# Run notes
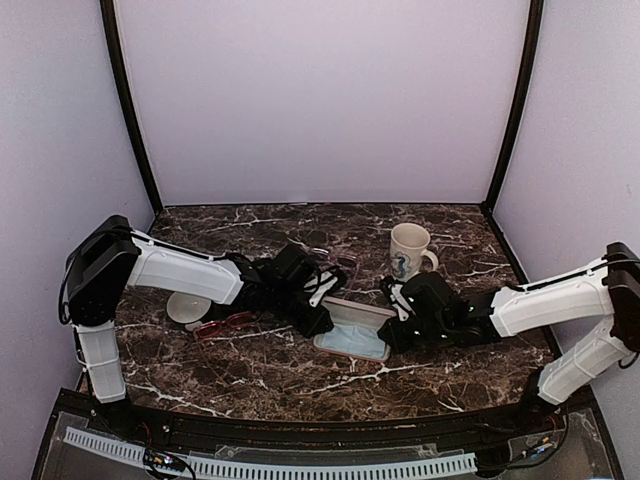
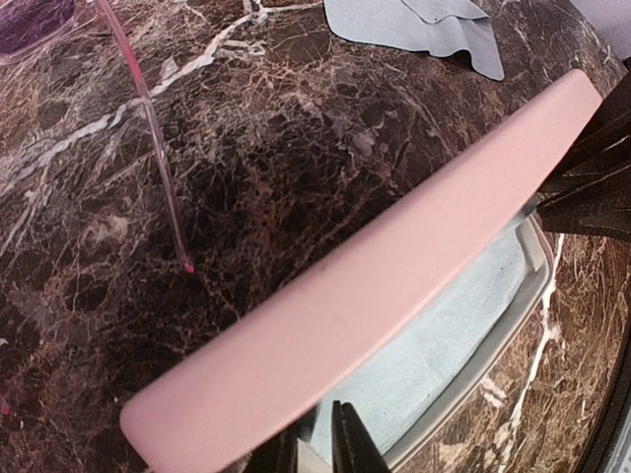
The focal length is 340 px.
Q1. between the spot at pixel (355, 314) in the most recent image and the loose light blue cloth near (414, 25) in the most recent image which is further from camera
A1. The loose light blue cloth near (414, 25) in the most recent image is the more distant one.

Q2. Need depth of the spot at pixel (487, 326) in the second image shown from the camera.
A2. I'd estimate 13.7 cm.

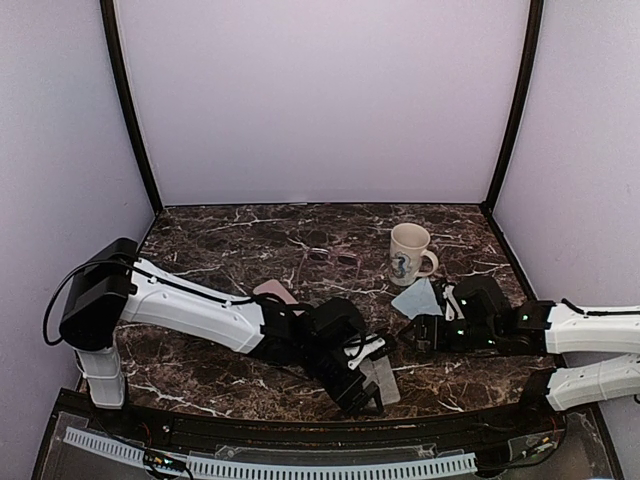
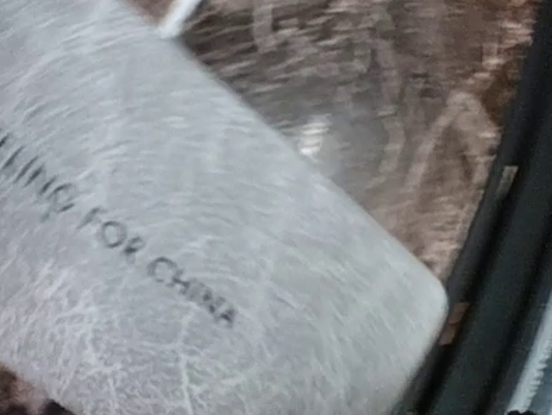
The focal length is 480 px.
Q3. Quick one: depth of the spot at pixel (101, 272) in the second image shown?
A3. Somewhere near 11.2 cm.

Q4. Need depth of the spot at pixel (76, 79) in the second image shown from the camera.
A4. Its depth is about 12.2 cm.

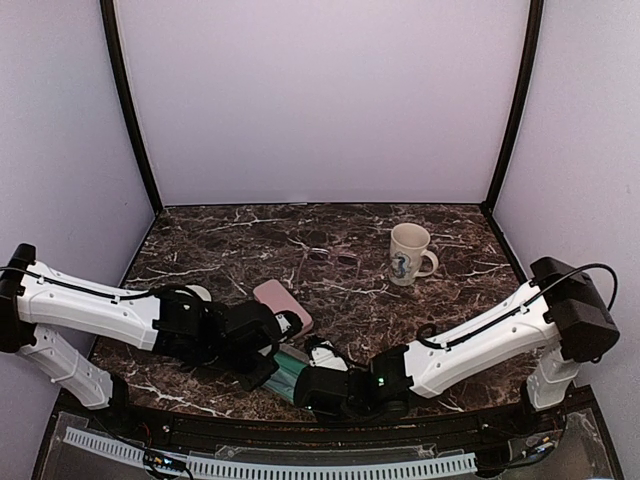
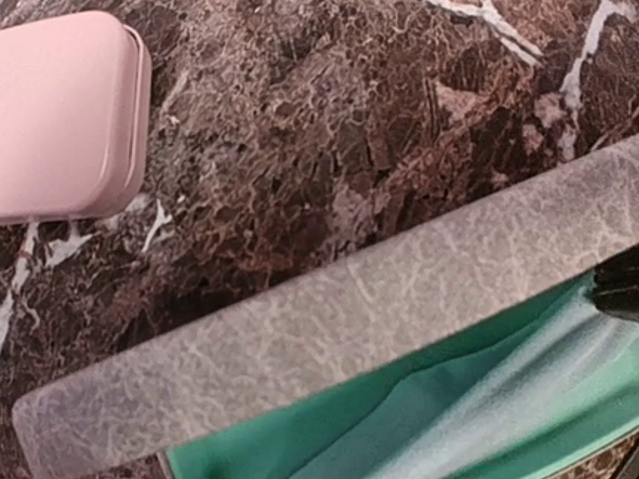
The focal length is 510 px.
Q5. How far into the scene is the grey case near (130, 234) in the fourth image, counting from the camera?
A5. 8.0 cm from the camera.

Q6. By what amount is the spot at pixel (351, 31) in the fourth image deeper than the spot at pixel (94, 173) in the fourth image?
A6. Approximately 5.9 cm.

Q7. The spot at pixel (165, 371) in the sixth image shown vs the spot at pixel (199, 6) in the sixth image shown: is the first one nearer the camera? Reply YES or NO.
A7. YES

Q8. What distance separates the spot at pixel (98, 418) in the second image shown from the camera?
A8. The depth is 10.0 cm.

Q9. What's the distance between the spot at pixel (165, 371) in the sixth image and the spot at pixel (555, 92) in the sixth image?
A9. 16.0 cm or so.

